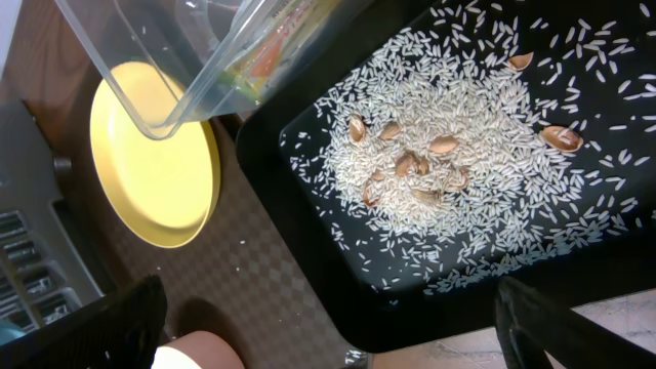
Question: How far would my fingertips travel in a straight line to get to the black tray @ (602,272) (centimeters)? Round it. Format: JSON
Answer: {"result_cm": 17}

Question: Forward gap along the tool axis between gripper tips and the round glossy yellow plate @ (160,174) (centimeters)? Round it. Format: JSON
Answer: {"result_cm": 25}

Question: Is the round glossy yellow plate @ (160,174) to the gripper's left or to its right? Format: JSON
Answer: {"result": "left"}

